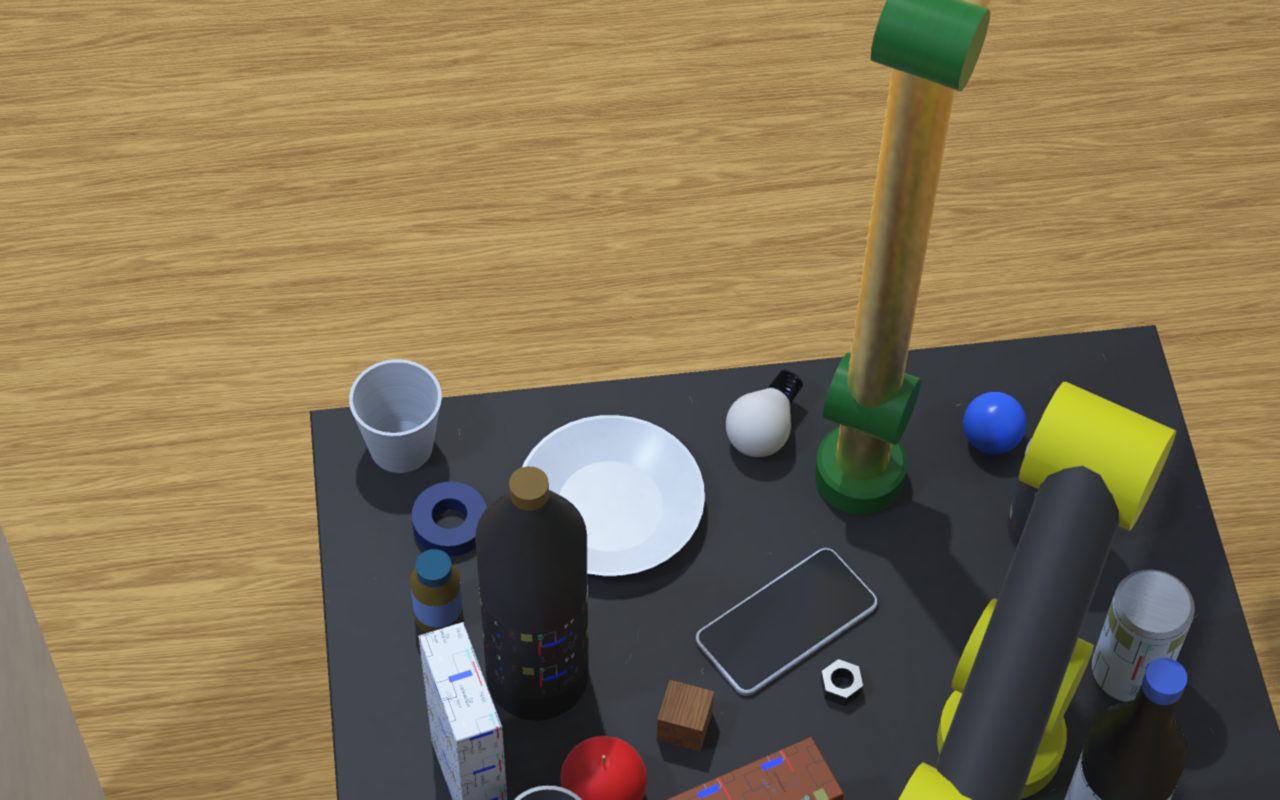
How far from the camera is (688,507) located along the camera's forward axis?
222.1 centimetres

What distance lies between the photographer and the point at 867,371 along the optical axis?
6.831 feet

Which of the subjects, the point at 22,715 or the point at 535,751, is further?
the point at 22,715

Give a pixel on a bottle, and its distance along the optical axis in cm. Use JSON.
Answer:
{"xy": [436, 592], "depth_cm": 211.1}

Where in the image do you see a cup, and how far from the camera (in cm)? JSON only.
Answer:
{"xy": [397, 413], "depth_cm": 227.8}

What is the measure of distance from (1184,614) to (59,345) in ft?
5.733

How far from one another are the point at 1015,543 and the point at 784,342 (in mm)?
1108

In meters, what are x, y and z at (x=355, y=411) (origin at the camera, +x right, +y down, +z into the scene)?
(-0.252, 0.010, 2.202)

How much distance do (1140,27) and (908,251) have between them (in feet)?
5.938

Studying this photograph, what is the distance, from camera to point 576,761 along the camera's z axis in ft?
6.673

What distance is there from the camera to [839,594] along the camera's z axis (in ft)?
7.166

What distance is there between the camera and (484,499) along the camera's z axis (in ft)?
7.361

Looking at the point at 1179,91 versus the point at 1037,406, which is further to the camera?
the point at 1179,91

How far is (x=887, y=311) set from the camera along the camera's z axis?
200.6cm

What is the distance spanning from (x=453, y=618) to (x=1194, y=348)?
148.2cm

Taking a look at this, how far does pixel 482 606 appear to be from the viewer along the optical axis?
2.013 meters

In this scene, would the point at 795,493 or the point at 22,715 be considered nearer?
the point at 795,493

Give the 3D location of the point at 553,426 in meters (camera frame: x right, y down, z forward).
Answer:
(-0.080, 0.024, 2.289)

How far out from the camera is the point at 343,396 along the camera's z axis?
10.632 ft
